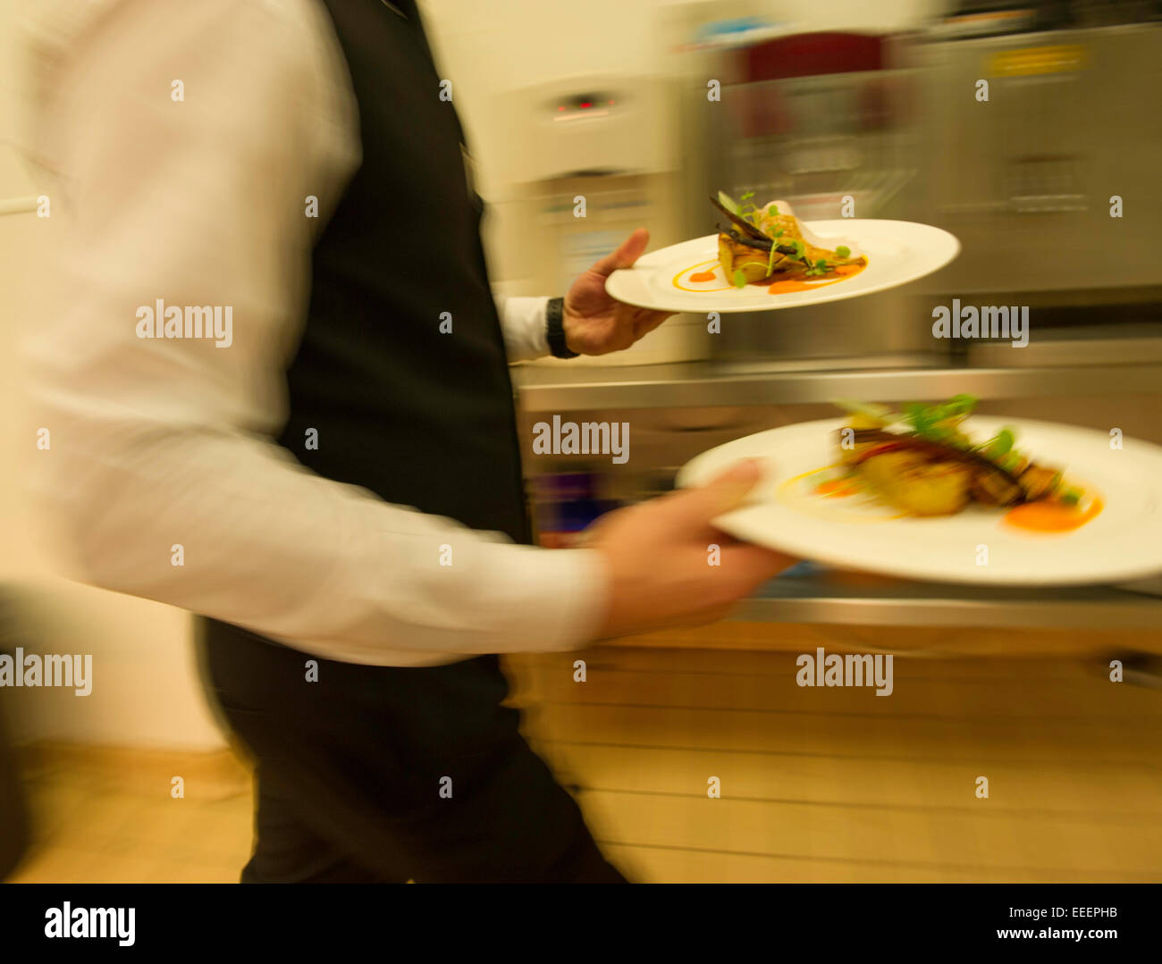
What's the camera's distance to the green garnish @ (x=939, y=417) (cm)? 72.0 centimetres
